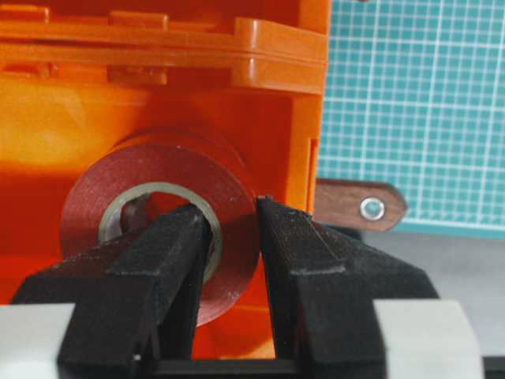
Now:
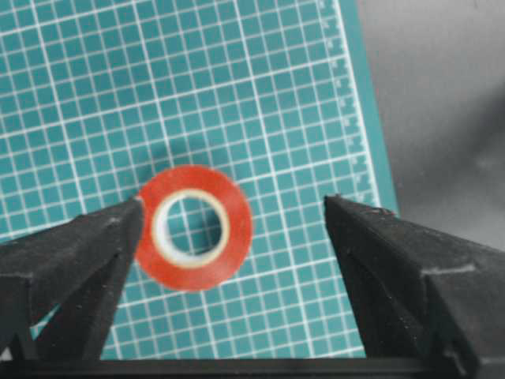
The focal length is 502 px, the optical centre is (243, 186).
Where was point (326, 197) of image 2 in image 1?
moved
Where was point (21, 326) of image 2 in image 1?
on the gripper
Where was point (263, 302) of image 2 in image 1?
out of view
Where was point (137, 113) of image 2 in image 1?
out of view
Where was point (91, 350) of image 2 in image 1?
on the gripper
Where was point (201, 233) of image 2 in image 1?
out of view
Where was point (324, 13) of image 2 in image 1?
out of view
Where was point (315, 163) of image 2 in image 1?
out of view
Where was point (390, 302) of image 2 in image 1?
on the gripper
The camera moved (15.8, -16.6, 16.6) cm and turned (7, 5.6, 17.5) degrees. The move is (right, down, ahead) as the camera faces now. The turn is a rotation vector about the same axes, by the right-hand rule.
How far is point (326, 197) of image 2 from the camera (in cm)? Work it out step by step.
Same point in image 1: it moved, so can't triangulate
Depth by eye ≈ 16.2 cm
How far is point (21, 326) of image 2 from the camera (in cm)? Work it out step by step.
Same point in image 1: it moves with the camera, so can't triangulate
Depth by eye ≈ 8.8 cm
